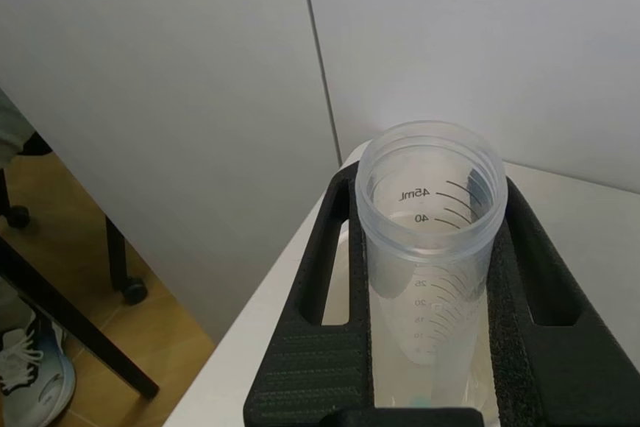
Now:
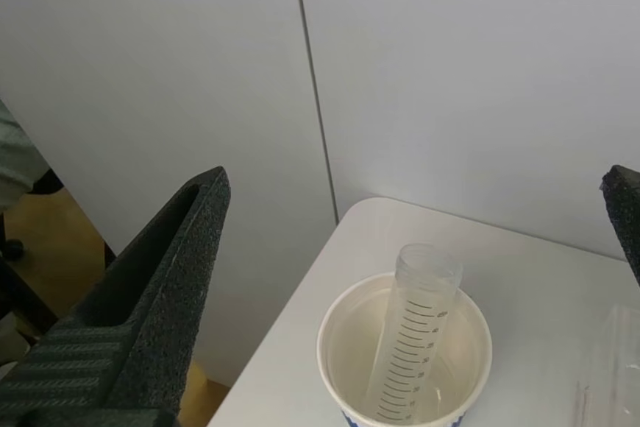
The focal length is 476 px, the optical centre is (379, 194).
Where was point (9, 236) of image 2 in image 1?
[13, 202]
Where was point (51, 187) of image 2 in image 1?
[41, 149]
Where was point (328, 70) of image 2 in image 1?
out of view
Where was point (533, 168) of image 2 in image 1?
[585, 83]
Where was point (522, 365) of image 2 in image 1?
hidden
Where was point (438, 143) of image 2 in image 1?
[461, 56]
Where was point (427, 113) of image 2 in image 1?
[448, 15]
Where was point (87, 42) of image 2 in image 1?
out of view
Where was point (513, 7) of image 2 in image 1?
out of view
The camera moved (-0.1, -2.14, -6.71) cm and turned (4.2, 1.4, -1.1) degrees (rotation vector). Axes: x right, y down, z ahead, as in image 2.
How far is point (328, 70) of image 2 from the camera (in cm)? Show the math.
Same point in image 1: out of view, so can't triangulate
Depth ≈ 34.7 cm
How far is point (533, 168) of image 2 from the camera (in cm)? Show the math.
Same point in image 1: (585, 83)
Lens distortion: small
Corrected for the turn = (585, 83) rotated by (-4.2, -1.4, 1.1) degrees = (570, 124)
Shift in y = 124 - 168 = -44 px
Pixels from centre = 124 - 194 = -70 px
Depth = (focal length * move down - pixels from centre * move ahead) / shift = (476 * (-2.14) - (-70) * (-6.71)) / (-44) = (-1018.64 - 469.7) / (-44) = -1488.34 / (-44) = 33.8 cm
